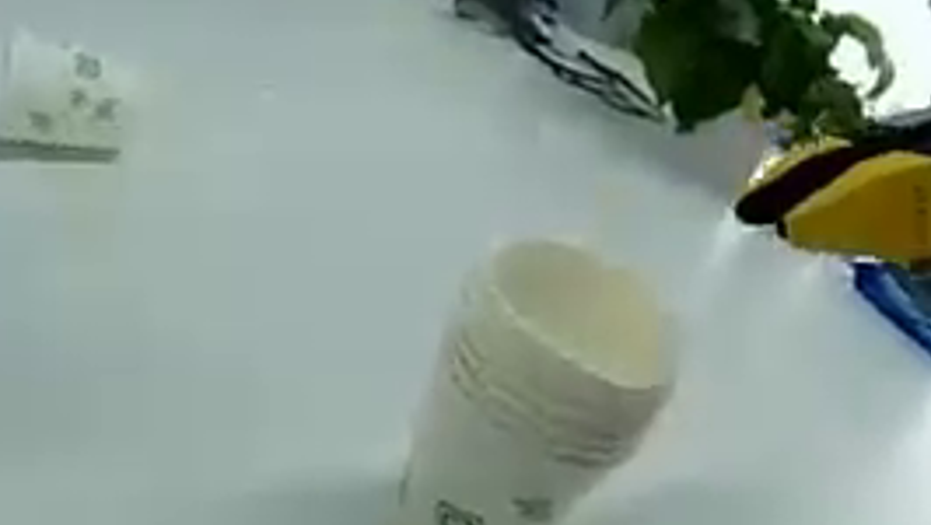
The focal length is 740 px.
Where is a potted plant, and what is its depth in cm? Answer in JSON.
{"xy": [733, 33], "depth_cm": 72.3}
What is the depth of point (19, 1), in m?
0.619
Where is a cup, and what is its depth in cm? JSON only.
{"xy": [554, 376], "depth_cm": 20.0}
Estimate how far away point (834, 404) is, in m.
0.488
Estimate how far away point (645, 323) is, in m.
0.250
